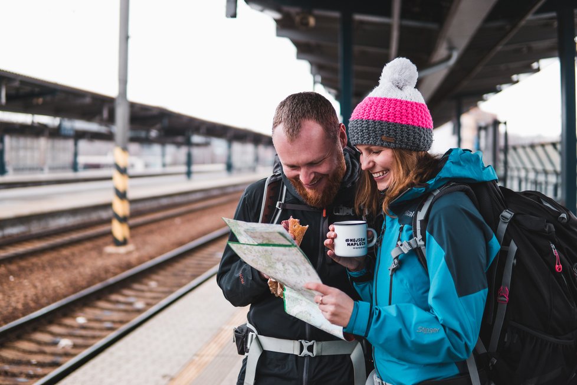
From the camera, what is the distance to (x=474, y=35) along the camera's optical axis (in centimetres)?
968

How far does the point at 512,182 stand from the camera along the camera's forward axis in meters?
15.7

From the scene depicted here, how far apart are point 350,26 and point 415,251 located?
9.03 metres

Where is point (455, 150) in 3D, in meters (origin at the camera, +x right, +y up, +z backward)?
(0.53, 0.13, -1.48)

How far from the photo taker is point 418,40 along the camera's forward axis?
11.9 meters

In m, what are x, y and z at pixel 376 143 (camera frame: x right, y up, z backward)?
(0.30, 0.16, -1.54)

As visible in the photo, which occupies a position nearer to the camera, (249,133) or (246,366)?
(246,366)

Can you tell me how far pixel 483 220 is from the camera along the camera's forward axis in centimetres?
133

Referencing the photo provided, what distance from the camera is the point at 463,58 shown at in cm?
1205

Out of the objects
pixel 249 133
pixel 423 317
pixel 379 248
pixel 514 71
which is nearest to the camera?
pixel 423 317

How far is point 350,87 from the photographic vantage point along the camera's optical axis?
10344 millimetres

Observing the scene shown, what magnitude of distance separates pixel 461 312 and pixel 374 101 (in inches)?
29.3

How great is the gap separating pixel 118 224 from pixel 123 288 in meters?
3.00

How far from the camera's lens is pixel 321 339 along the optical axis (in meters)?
1.74

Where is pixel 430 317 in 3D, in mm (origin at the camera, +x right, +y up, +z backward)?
(395, -347, -1281)

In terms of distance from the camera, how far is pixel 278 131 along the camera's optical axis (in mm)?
1771

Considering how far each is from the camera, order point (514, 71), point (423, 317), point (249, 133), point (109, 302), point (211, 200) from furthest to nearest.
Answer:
point (249, 133)
point (211, 200)
point (514, 71)
point (109, 302)
point (423, 317)

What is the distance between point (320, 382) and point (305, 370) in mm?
77

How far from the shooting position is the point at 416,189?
1415mm

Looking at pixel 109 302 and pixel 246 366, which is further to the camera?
pixel 109 302

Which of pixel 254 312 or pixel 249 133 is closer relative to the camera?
pixel 254 312

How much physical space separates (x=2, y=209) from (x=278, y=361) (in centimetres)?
1259

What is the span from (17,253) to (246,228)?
908 centimetres
